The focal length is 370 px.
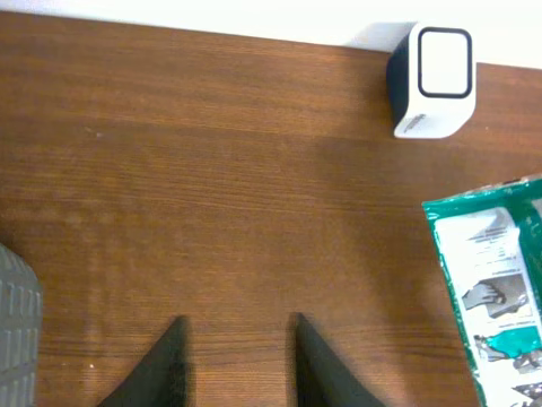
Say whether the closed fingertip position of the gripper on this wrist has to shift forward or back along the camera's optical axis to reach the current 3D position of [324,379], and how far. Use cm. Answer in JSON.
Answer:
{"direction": "back", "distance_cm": 2.9}

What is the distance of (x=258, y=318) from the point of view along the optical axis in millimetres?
401

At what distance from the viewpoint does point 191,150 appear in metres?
0.443

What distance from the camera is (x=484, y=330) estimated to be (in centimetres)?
34.4

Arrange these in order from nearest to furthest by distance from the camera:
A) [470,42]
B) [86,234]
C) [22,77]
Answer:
[86,234], [22,77], [470,42]

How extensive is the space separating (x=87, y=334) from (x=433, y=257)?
1.333 ft

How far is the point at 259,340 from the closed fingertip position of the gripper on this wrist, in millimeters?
320

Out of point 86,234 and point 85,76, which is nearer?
point 86,234

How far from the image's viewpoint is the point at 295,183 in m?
0.458

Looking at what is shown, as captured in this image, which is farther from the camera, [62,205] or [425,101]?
[425,101]

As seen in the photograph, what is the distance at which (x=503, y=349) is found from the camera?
34.1 cm

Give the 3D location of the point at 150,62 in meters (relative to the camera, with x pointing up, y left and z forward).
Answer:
(0.184, 0.158, 0.468)

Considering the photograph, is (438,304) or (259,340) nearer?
(259,340)

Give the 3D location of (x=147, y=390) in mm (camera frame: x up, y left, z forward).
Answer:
(-31, 21, 59)

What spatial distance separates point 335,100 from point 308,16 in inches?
4.49

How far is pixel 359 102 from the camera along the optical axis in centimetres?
51.4

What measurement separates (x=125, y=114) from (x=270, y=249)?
0.792ft

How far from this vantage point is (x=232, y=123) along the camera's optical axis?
46.5cm

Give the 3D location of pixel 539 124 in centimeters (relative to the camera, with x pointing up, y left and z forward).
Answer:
(11.5, -39.1, 56.5)

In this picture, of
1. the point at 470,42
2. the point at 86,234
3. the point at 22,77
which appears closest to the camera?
the point at 86,234

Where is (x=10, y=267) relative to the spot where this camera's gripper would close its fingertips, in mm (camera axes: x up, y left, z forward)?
(-15, 192, 171)

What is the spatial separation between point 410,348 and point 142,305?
0.992 feet

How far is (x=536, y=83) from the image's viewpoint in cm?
59.0

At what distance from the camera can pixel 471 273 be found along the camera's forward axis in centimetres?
35.1

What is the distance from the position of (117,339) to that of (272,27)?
0.434m

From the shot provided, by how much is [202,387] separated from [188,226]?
17.0 cm

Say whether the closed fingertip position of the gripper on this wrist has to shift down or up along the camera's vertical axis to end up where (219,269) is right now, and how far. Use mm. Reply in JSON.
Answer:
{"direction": "down", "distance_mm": 40}
